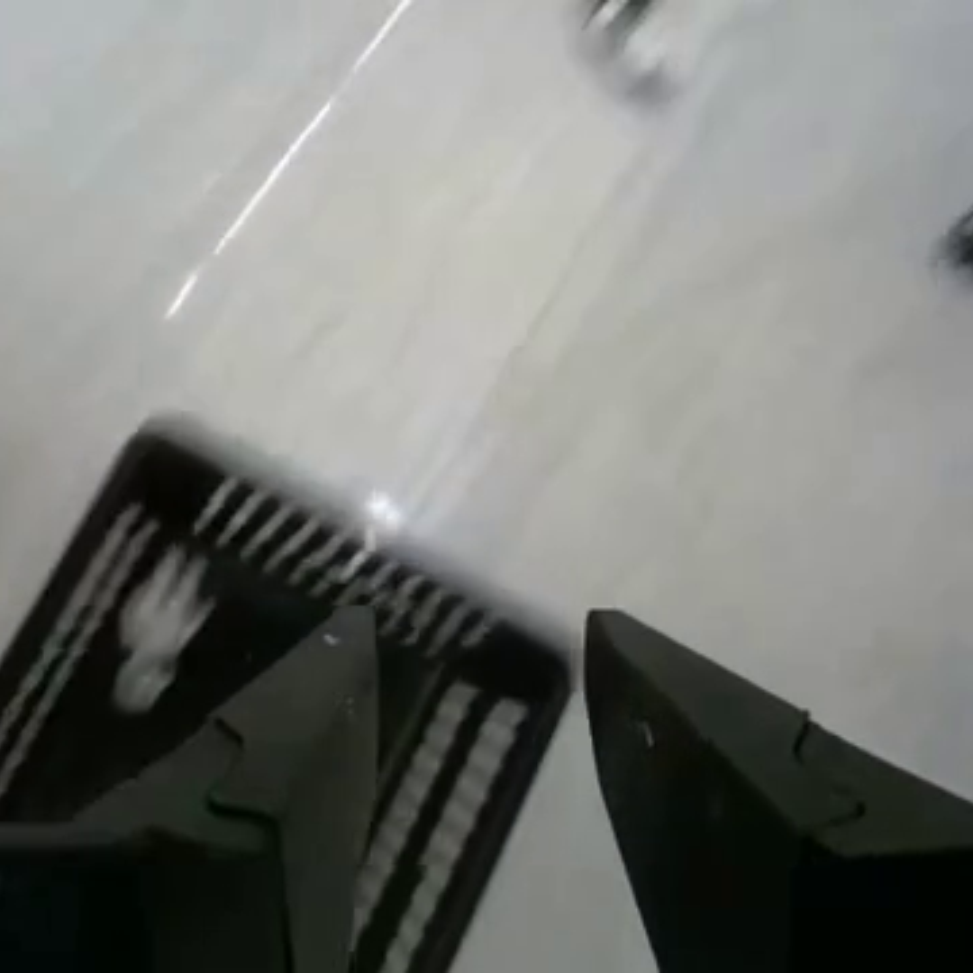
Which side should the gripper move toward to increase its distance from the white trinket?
Right

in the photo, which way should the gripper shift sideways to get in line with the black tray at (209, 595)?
Left

